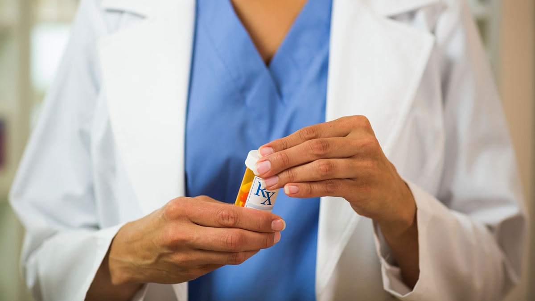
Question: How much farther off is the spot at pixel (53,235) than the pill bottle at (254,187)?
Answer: about 18 cm

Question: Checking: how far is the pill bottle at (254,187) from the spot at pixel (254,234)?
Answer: about 4 cm

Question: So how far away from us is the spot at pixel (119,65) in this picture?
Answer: about 68 cm

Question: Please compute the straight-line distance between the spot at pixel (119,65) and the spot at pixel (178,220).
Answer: about 24 cm

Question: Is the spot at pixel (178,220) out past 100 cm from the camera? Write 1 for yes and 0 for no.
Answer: 0

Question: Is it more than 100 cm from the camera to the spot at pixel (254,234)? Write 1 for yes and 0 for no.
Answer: 0

